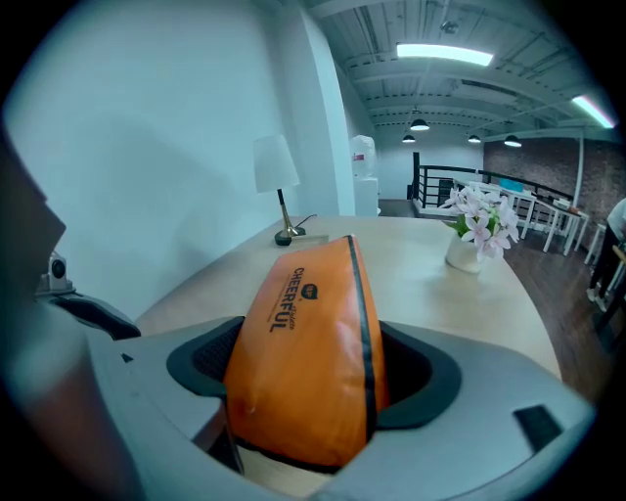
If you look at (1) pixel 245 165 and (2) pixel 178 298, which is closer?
(2) pixel 178 298

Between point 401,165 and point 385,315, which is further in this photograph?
point 401,165

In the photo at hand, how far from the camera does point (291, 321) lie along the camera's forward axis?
0.082 meters

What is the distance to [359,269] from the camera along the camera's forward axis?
0.327ft

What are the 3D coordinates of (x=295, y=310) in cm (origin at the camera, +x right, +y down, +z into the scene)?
(-0.9, 3.9, 8.7)

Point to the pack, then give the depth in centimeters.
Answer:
(303, 352), 6.7 centimeters

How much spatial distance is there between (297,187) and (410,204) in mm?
3618

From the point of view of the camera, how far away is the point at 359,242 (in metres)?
0.478

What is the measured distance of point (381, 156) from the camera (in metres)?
4.284

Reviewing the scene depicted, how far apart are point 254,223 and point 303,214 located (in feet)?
1.574

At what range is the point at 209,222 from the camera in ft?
1.694

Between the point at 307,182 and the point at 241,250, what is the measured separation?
739mm

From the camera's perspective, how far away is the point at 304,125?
0.851 m

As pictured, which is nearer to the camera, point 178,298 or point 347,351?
point 347,351

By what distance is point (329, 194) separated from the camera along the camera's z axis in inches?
40.79

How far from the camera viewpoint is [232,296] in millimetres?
342

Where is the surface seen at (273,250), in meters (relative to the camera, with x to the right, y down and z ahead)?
(-0.140, 0.007, 0.537)

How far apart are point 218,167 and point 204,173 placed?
7.0 cm
